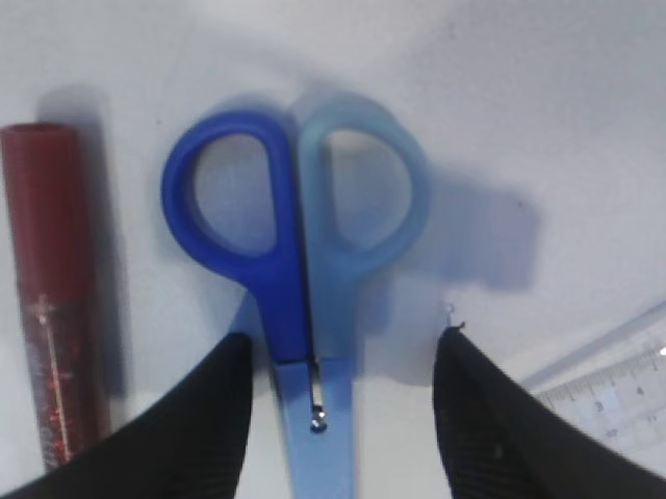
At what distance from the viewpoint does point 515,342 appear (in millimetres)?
122

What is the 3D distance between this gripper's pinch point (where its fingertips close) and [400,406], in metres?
0.02

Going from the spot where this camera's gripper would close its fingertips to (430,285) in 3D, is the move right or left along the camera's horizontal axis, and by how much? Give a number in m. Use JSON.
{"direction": "right", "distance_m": 0.019}

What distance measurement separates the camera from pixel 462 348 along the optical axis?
107 mm

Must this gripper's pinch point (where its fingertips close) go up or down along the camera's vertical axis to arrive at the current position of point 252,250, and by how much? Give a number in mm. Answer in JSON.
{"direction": "up", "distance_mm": 28}

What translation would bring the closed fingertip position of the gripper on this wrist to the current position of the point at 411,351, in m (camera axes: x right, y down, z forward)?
(0.016, -0.003, 0.001)

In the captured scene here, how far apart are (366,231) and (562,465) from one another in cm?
5.6

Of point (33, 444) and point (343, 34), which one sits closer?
point (343, 34)

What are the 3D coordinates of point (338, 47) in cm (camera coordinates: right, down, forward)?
(0.1, -3.5, 9.6)

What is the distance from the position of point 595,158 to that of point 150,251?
95 millimetres

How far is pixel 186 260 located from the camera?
0.11 metres

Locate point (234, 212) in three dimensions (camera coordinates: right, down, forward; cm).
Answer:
(-2.1, -0.4, 10.6)

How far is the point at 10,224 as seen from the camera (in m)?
0.09

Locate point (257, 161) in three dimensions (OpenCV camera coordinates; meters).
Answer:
(-0.015, -0.014, 0.102)

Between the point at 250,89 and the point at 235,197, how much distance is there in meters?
0.02

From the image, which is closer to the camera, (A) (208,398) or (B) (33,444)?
(A) (208,398)

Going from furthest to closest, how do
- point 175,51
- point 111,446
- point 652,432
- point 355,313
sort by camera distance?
1. point 652,432
2. point 355,313
3. point 175,51
4. point 111,446

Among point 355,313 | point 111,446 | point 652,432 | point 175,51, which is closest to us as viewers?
point 111,446

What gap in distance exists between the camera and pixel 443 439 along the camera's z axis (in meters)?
0.11

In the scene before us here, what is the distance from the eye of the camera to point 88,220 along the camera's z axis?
10.0cm

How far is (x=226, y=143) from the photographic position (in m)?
0.10

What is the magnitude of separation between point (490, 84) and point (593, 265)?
0.05 metres

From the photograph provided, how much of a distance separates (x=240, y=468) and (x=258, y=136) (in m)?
0.07

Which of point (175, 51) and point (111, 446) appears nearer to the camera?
point (111, 446)

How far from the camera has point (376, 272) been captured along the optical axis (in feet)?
0.36

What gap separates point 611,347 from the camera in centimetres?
12.5
